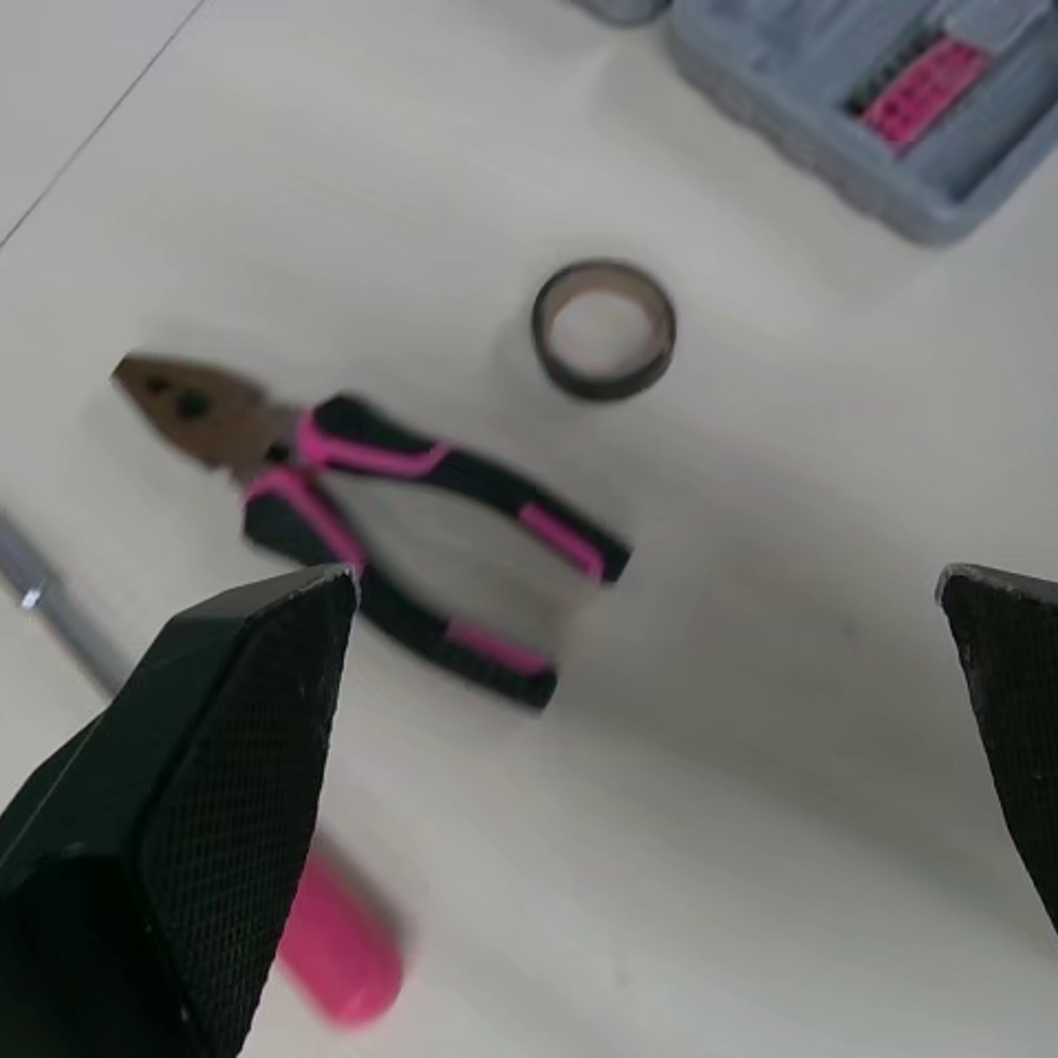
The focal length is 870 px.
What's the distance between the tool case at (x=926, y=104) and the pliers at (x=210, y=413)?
About 230 mm.

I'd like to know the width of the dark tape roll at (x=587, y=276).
About 41 mm.

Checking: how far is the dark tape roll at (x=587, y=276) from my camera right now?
About 258 mm.

